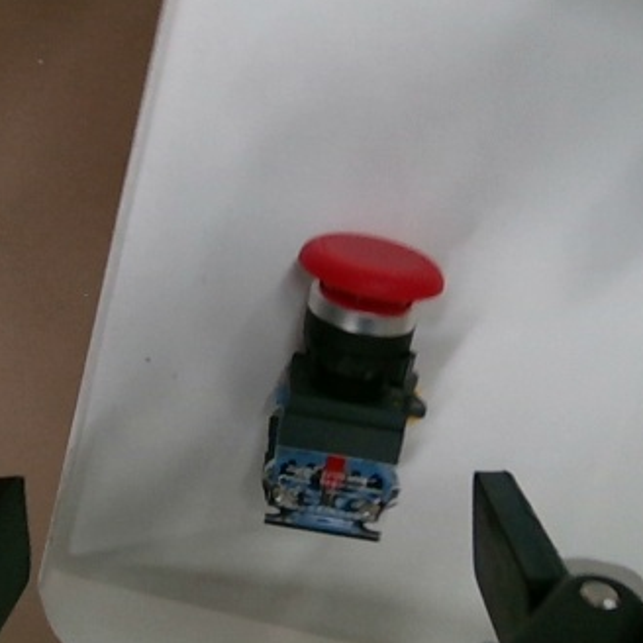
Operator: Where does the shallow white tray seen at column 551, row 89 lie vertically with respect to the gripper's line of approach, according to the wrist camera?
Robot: 8.8 cm up
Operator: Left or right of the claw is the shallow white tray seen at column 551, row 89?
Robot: right
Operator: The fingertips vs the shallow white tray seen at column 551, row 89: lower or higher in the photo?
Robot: lower
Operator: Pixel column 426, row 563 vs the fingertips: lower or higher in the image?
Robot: lower
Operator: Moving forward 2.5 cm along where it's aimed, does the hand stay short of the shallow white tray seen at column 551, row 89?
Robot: yes
